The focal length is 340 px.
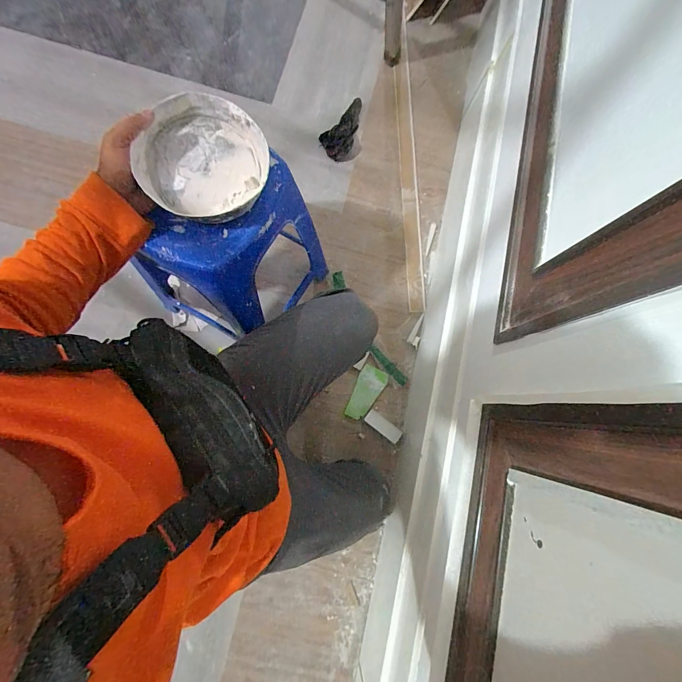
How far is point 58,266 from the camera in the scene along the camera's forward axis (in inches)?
16.56

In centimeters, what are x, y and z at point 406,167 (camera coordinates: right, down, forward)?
(21.5, -56.6, 109.6)

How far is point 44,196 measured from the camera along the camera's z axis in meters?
0.955

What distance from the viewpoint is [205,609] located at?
456 mm

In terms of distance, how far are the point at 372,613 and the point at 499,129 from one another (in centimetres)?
124.0

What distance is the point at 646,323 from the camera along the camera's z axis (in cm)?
30.2

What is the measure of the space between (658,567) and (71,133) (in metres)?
1.487

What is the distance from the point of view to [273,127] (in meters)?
1.037

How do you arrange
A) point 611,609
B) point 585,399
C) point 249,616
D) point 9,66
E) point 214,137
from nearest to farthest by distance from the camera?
point 611,609 < point 585,399 < point 214,137 < point 249,616 < point 9,66

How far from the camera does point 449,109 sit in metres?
1.175

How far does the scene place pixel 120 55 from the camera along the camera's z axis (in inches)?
47.19

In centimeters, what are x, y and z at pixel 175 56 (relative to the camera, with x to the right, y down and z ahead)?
(-57.1, -98.2, 116.0)

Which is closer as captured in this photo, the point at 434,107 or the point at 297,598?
the point at 297,598

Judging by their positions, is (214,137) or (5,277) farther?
(214,137)

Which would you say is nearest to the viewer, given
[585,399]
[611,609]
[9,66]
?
[611,609]

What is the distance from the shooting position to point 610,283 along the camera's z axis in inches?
14.16

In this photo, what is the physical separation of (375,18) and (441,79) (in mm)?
300

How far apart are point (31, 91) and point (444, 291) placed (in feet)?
4.555

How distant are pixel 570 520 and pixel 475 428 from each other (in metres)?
0.219

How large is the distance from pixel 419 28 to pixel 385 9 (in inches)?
9.45

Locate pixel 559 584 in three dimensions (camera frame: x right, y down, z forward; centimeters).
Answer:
(21.6, 24.1, 33.2)

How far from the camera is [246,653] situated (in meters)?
0.811

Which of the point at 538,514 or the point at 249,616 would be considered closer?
the point at 538,514
